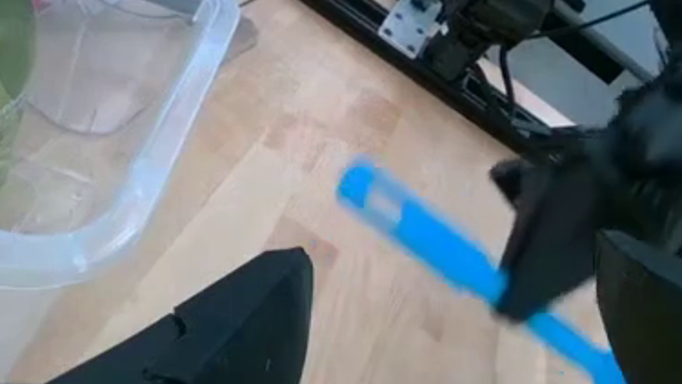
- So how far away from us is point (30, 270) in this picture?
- 156 mm.
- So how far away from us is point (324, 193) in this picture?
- 454 mm.
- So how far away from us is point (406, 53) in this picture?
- 628 mm.
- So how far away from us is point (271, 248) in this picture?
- 397 mm.
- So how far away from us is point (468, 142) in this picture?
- 609 mm.
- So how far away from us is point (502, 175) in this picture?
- 349 mm.
